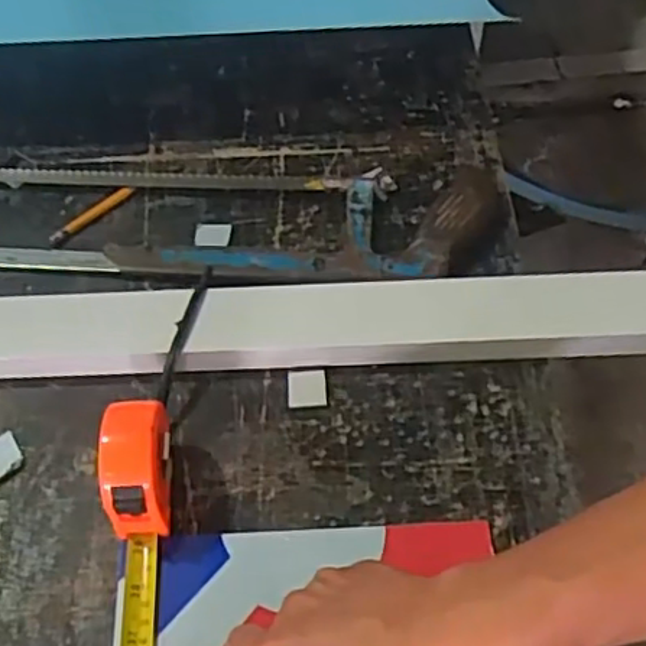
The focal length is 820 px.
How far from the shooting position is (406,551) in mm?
496

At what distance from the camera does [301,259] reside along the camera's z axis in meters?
0.606

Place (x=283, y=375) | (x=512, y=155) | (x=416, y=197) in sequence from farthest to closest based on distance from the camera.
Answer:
(x=512, y=155)
(x=416, y=197)
(x=283, y=375)

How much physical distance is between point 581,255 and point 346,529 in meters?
1.281

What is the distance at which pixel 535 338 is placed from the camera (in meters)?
0.548

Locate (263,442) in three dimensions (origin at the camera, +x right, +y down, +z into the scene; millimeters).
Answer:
(-39, 78, 536)

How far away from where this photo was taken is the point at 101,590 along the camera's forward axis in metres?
0.485

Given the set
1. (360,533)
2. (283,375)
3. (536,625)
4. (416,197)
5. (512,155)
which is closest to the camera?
(536,625)

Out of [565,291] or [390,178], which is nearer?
[565,291]

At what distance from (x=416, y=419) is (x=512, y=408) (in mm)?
62

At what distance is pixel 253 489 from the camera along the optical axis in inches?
20.49

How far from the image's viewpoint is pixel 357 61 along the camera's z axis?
763 mm

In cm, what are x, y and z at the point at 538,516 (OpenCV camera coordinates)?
(12.9, 11.6, 50.7)

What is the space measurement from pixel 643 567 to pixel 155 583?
273mm

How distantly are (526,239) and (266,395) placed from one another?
1.201m

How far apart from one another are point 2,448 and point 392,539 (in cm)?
25.8

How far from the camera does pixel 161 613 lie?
0.475 metres

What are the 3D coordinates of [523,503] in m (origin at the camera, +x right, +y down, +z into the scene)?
(0.122, 0.109, 0.511)

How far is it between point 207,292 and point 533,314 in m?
0.221

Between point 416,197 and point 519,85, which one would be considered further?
point 519,85

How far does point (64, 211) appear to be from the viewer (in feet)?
2.154

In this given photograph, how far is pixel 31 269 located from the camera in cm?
61.9
